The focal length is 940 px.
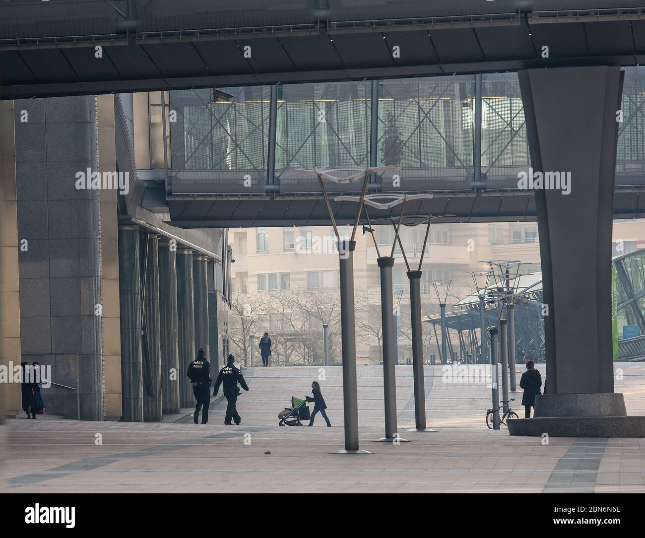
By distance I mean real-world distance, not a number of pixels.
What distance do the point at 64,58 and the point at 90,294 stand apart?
1362 centimetres

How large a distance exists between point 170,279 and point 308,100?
12.6m

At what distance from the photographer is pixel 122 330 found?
3116 centimetres

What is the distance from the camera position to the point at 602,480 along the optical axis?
905 cm

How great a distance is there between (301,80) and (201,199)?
13.6 metres

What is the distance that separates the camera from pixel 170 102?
98.3 ft

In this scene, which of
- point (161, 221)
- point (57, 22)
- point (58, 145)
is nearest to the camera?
point (57, 22)

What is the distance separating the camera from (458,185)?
28.8 meters

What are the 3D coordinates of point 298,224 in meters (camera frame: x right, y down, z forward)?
(-0.76, -1.42, 30.23)

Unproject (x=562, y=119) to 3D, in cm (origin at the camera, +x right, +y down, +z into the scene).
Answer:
(412, -256, 1617)

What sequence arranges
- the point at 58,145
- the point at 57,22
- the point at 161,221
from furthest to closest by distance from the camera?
the point at 161,221 → the point at 58,145 → the point at 57,22

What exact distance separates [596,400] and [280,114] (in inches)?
668

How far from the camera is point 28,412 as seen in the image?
80.6ft

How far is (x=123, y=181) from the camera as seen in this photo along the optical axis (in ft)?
96.2

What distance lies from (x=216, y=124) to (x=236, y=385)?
10.0 meters

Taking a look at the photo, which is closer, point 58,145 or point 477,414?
point 58,145

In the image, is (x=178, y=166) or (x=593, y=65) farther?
(x=178, y=166)

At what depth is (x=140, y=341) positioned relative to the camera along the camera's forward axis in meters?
32.2

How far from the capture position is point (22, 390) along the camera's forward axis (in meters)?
24.7

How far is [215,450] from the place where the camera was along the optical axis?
14.0m

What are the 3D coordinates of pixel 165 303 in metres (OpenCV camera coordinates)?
(-6.54, 1.46, 39.31)

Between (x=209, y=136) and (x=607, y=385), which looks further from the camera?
(x=209, y=136)

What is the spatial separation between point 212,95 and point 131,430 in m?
11.4
